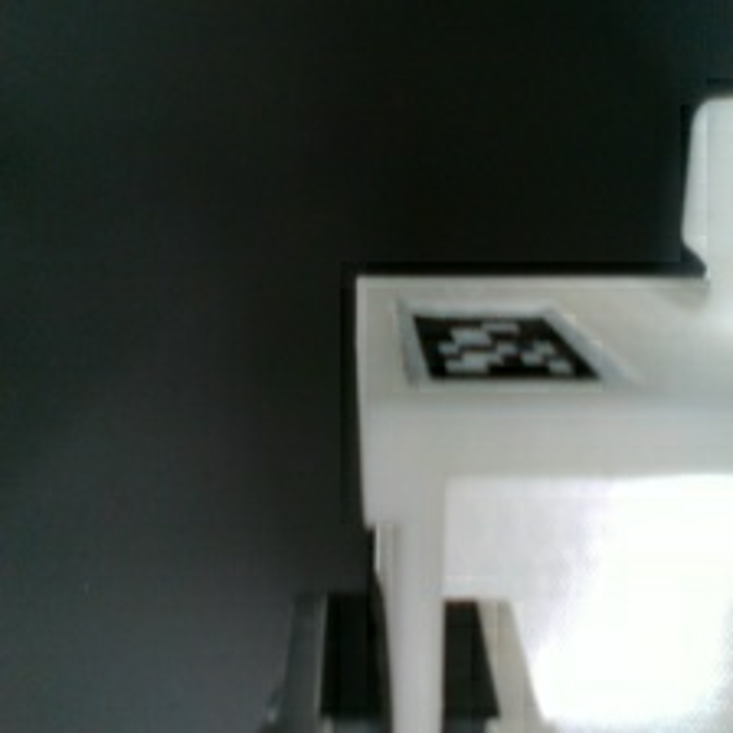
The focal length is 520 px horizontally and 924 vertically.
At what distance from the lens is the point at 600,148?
0.127 meters

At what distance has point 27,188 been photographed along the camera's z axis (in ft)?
0.354

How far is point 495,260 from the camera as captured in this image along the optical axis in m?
0.127

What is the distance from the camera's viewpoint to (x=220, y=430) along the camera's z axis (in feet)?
0.402

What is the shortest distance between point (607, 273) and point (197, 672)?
11.8 centimetres

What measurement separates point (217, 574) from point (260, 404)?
27 mm

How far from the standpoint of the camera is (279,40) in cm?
11.2

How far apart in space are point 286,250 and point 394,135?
0.029 m

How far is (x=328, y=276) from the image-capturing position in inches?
4.76

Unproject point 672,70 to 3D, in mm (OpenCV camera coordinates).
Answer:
(73, -40, 127)

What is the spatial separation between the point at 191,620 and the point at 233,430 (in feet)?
0.098

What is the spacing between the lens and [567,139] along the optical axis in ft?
0.410

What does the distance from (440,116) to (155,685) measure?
0.105m

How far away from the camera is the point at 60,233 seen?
110 mm

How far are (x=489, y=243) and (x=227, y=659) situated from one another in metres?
0.088

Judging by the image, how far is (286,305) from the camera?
0.120m

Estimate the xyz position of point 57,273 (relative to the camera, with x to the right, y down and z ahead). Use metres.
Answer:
(-0.067, -0.011, 0.111)

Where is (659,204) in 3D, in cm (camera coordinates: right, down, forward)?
(7.3, -2.2, 13.2)
